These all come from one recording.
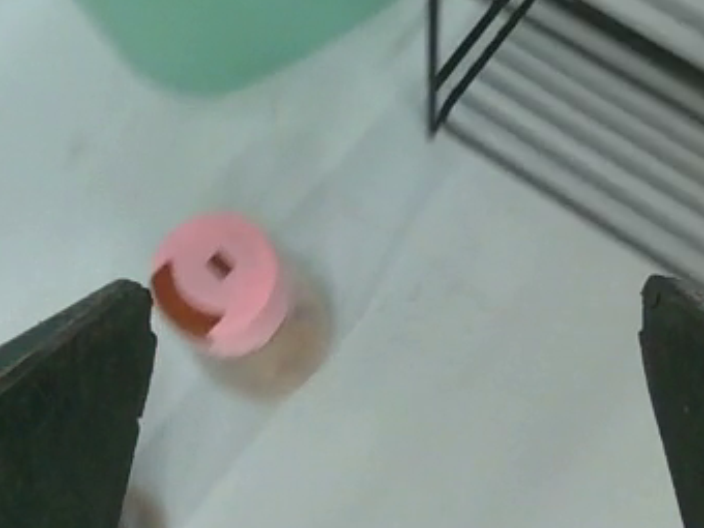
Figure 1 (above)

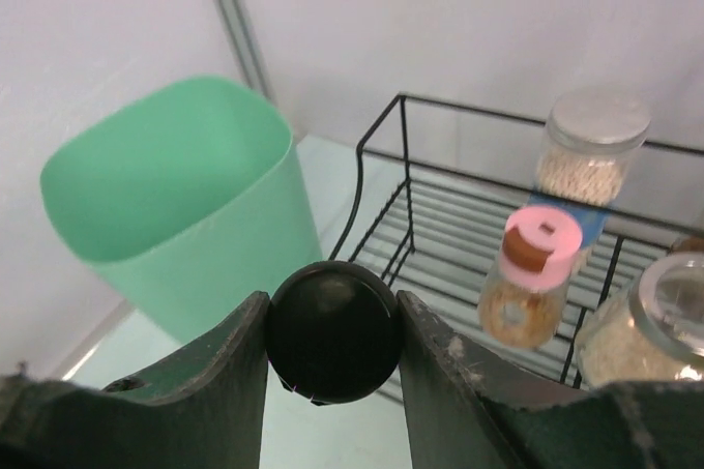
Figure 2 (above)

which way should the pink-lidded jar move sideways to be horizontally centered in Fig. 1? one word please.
Right
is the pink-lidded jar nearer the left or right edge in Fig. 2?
Right
